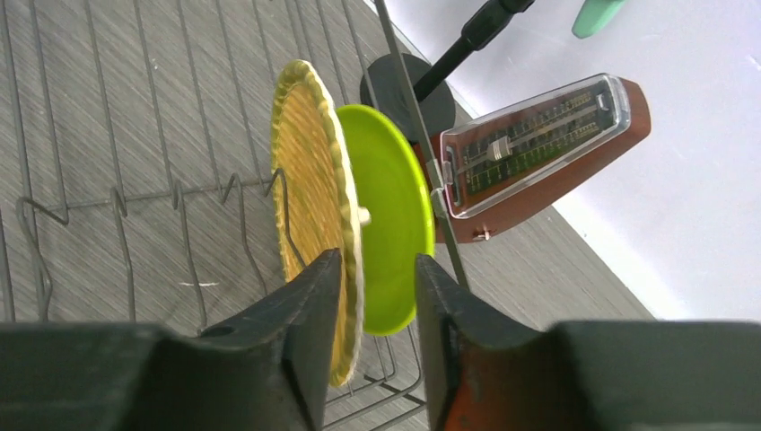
Operator: Lateral offset, tool tip to the dish rack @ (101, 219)?
(A) right: 19 cm (B) left: 19 cm
Robot: B
Operator: Lateral offset, tool tip to the tan plate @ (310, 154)?
(A) left: 4 cm (B) right: 4 cm
Robot: A
Operator: Project the fingertip-to-dish rack vector onto the approach axis: how long is it?
(A) 5 cm (B) 8 cm
Robot: B
Operator: What forward distance along the gripper's axis separates the fingertips from the tan plate?
(A) 5 cm (B) 8 cm
Robot: B
